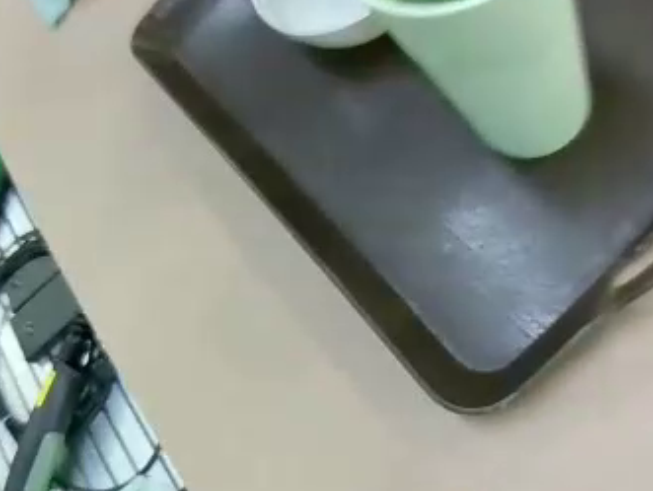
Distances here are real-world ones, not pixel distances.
From the spot at pixel (x=322, y=336) to the spot at pixel (x=492, y=478) it is 12.7 cm.
From the spot at pixel (x=259, y=213) to the spot at pixel (x=279, y=294) it is 5.6 cm.
From the spot at pixel (x=358, y=269) to the spot at pixel (x=263, y=172) it is 9.1 cm.
The estimated depth of the spot at pixel (x=259, y=213) from the camera is 45.1 cm.
